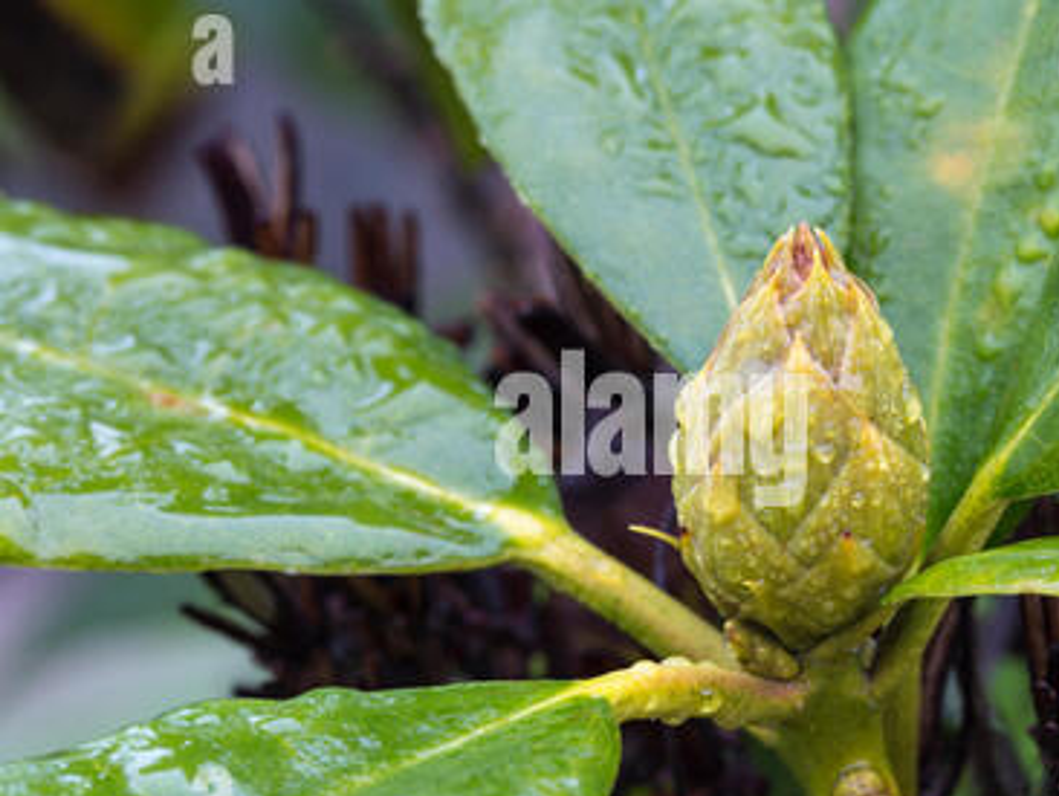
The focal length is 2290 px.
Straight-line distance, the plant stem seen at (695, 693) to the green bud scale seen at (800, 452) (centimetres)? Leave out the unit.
2
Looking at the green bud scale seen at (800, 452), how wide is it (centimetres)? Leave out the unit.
2
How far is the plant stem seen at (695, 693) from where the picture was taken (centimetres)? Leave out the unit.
18
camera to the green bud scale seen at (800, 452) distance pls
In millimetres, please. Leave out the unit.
173
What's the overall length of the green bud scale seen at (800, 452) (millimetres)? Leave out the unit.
32
